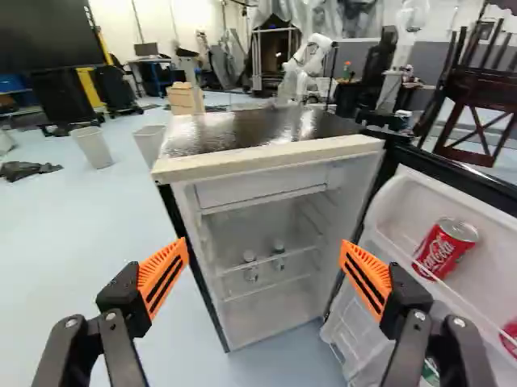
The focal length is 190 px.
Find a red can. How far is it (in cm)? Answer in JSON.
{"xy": [446, 247], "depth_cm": 28.6}
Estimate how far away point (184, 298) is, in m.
0.945
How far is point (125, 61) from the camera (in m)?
5.601
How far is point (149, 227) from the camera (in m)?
1.357
